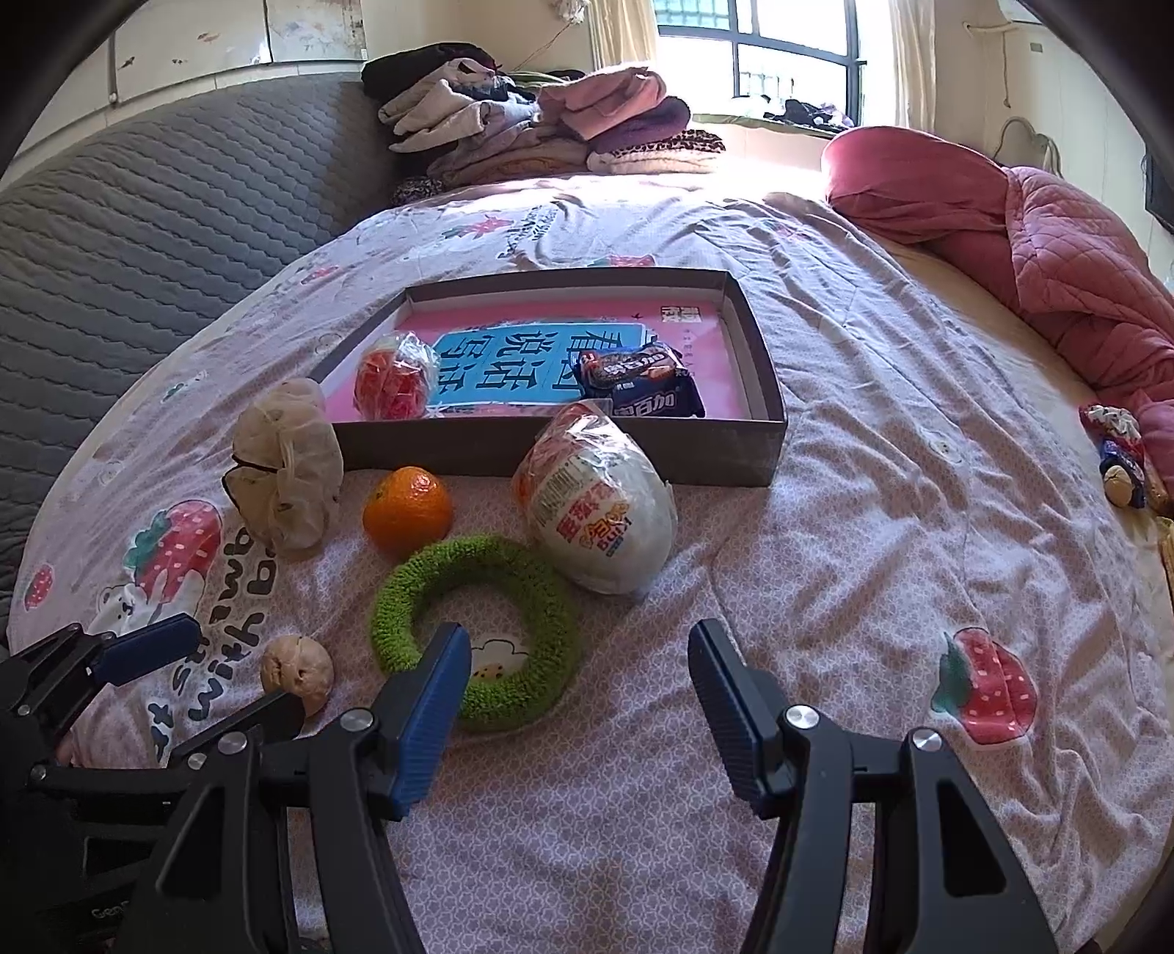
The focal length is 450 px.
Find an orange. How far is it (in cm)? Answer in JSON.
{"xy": [409, 508], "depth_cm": 17.5}
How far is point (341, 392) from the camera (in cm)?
29.7
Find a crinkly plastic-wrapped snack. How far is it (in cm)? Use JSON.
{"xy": [596, 508], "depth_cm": 14.5}
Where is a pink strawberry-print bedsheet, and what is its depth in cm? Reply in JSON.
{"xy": [927, 511], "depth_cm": 18.3}
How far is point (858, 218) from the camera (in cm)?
56.5
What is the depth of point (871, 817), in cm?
10.1
